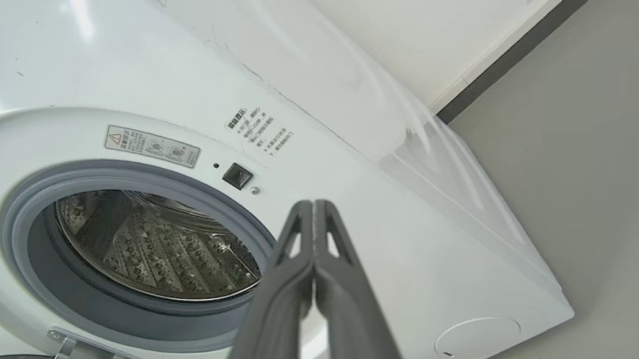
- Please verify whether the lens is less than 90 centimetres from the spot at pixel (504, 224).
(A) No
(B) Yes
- B
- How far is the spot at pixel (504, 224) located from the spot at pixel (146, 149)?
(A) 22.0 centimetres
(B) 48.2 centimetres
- B
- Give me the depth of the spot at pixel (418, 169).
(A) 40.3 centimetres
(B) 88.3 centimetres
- A
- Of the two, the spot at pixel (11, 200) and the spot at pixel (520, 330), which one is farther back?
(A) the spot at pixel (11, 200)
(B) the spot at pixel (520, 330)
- B
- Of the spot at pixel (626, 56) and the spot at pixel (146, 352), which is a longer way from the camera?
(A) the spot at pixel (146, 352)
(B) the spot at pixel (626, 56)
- B
